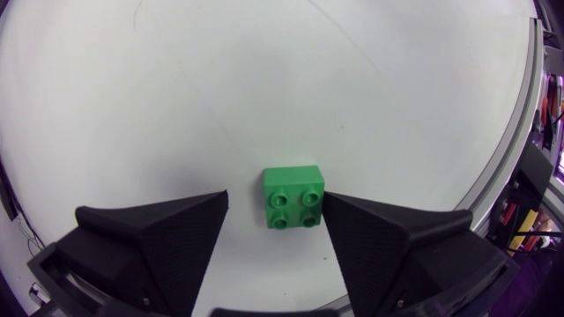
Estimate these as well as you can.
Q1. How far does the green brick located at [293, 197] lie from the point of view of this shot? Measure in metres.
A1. Roughly 0.098 metres.

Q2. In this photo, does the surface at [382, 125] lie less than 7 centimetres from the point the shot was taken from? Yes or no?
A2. no

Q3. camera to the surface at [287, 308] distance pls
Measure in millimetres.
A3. 191 millimetres or so.

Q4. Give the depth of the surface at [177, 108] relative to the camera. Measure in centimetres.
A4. Around 10.4 centimetres.

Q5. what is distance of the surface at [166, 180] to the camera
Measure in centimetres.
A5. That's 12.0 centimetres.

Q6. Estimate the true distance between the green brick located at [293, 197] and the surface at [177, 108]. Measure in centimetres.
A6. Estimated: 8.1 centimetres.

